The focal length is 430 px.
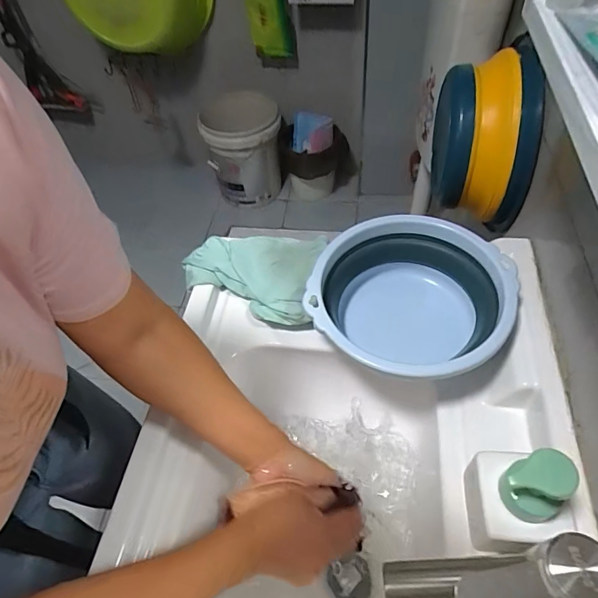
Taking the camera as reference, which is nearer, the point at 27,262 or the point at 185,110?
the point at 27,262

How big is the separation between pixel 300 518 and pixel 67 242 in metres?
0.320

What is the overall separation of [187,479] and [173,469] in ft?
0.066

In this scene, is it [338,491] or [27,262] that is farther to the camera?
[338,491]

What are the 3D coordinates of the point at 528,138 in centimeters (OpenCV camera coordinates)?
(32.6, -22.8, 60.8)

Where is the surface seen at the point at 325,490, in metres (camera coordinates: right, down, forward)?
(0.028, 0.201, 0.454)

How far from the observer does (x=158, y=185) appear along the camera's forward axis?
1.730m

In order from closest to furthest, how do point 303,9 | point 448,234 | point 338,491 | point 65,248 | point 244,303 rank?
point 65,248 < point 338,491 < point 448,234 < point 244,303 < point 303,9

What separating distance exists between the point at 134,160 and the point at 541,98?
1.506m

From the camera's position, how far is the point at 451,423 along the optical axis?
1.672ft

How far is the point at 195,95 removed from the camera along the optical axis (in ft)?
5.149

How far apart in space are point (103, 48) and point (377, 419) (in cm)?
155.9

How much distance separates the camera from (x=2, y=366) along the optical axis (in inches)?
10.38

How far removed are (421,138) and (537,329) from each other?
693mm

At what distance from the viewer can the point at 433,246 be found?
0.584m

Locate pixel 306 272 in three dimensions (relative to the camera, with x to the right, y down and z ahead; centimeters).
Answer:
(1.1, -3.6, 59.0)

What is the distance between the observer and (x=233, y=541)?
1.305 feet

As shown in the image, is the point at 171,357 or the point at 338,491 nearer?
the point at 171,357

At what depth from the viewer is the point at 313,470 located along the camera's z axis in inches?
18.57

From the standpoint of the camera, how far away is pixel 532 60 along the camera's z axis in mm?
578

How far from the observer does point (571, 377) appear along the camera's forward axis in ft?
1.462

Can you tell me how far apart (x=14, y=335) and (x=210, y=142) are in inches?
60.07

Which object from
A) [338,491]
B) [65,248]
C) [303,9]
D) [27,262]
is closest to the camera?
[27,262]
